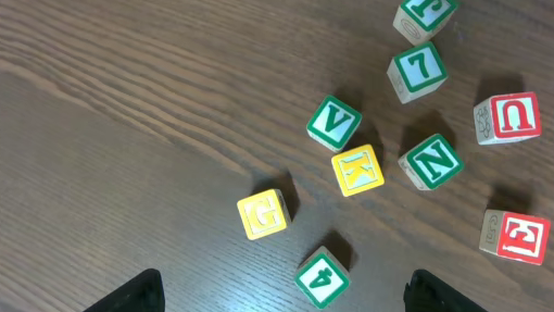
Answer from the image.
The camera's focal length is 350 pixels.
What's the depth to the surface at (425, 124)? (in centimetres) 27.4 centimetres.
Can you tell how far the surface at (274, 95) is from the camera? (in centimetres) 29.5 centimetres.
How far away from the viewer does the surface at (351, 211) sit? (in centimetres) 27.6 centimetres.
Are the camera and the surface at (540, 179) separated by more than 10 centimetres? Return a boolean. True
